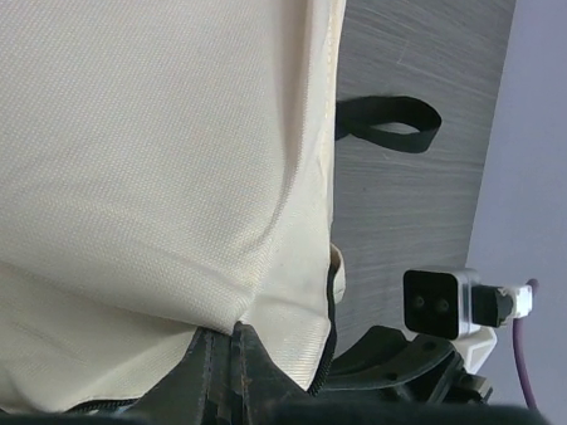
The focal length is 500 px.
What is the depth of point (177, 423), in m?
0.074
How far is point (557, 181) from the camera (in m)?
0.598
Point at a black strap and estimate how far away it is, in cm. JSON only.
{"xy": [360, 116], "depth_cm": 41.0}
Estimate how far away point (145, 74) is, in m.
0.181
